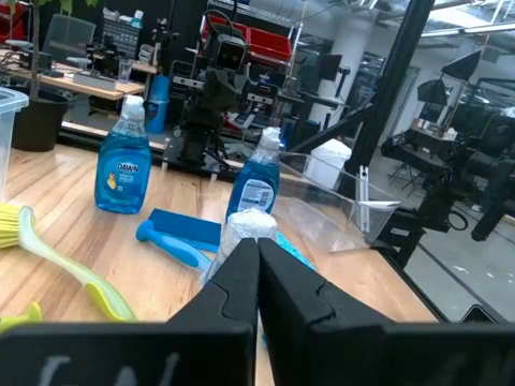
> To blur out the bottle at pixel (122, 172) for privacy, which half of the image can stay sharp, left or right?
right
> If you trim the photo inward from its left edge, which gets cut off first, the yellow-green brush at pixel (11, 231) or the bottle at pixel (122, 172)?
the yellow-green brush
